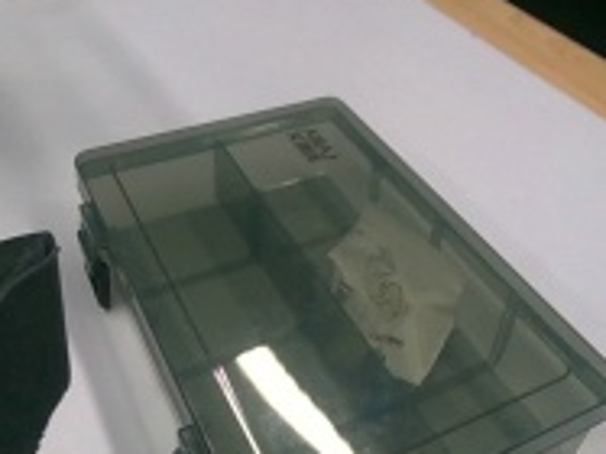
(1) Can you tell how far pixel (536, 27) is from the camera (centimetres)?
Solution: 58.3 cm, roughly.
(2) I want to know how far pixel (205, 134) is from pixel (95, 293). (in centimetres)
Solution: 8.8 cm
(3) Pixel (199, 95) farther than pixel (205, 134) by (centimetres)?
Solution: Just about 11.0 cm.
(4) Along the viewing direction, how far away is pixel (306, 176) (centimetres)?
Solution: It's about 37.6 cm away.
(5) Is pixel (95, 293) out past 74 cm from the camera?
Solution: no
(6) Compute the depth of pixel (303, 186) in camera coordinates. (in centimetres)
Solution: I'd say 37.2 cm.
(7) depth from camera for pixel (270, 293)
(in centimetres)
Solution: Somewhere near 31.2 cm.
